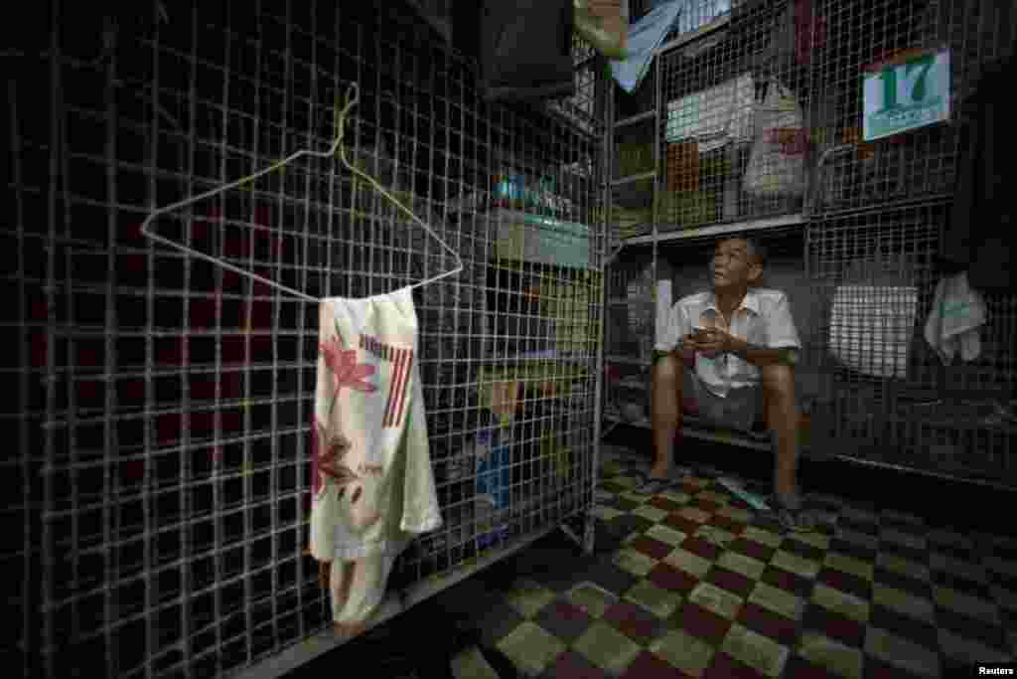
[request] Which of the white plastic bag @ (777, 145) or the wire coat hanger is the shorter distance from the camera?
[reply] The wire coat hanger is nearer the lens.
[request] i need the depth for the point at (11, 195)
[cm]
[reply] Depth: 48.9 cm.
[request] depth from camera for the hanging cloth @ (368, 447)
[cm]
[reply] The depth is 59.5 cm.
